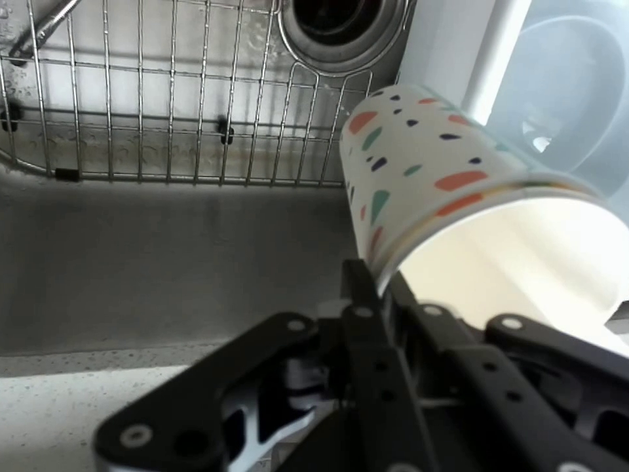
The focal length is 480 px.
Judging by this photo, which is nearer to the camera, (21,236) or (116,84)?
(21,236)

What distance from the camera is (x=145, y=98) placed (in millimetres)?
431

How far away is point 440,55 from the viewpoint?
1.212 feet

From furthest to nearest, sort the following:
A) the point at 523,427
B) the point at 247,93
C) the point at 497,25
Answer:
1. the point at 247,93
2. the point at 497,25
3. the point at 523,427

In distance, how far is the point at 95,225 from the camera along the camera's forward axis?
412 millimetres

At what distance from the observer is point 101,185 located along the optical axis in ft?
1.469

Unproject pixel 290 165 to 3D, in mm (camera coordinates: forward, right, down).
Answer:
(514, -26, -76)

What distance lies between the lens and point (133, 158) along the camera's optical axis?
45.3 cm

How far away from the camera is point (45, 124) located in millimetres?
408

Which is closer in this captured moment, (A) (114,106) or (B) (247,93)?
(A) (114,106)

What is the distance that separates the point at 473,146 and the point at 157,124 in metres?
0.351

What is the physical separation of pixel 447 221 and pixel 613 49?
41.4cm

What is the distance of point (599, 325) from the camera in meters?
0.187

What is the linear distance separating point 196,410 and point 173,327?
265 millimetres

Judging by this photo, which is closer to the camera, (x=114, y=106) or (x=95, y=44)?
(x=95, y=44)

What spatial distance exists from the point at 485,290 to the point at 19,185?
1.315ft

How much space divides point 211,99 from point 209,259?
15.6cm

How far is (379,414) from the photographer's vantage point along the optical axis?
0.272 feet

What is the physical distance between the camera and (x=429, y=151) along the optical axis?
174 millimetres

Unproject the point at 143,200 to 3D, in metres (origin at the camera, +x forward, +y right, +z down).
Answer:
(0.458, -0.167, -0.035)

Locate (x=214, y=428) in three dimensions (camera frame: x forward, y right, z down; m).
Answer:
(0.087, -0.018, 0.035)

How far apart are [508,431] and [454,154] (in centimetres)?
10.7

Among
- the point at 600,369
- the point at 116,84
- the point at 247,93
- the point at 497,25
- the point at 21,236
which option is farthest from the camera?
the point at 247,93
